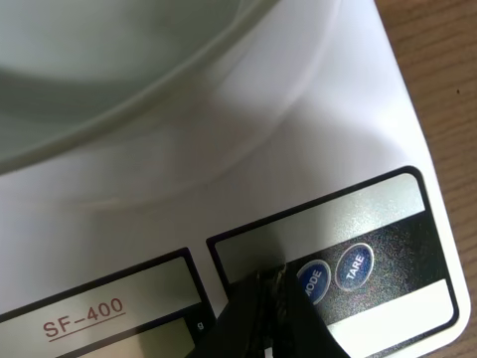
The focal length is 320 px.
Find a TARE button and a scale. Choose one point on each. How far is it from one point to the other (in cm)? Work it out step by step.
TARE button: pixel (355, 265), depth ≈ 9.9 cm
Scale: pixel (107, 244), depth ≈ 9.0 cm
Difference in the image plane ≈ 7.2 cm
Depth difference = 9.9 − 9.0 = 0.9 cm
Distance = √(difference in the image plane² + depth difference²) = √(7.2² + 0.9²) = 7.3 cm
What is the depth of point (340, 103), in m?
0.10
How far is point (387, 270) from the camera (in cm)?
10.1
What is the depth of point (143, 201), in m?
0.09
